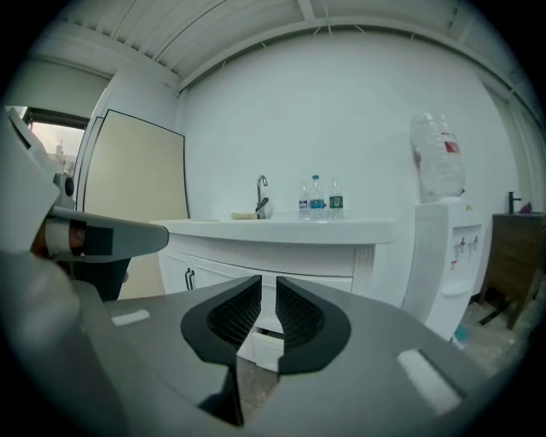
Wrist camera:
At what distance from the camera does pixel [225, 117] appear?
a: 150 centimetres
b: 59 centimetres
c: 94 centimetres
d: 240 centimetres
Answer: c: 94 centimetres
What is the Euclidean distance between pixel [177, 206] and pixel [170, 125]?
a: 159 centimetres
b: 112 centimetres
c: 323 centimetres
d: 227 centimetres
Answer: b: 112 centimetres
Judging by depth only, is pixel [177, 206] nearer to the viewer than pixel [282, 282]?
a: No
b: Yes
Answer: a: No
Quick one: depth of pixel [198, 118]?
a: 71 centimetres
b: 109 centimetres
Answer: b: 109 centimetres
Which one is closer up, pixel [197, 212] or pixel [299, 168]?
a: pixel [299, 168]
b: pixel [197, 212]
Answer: a: pixel [299, 168]
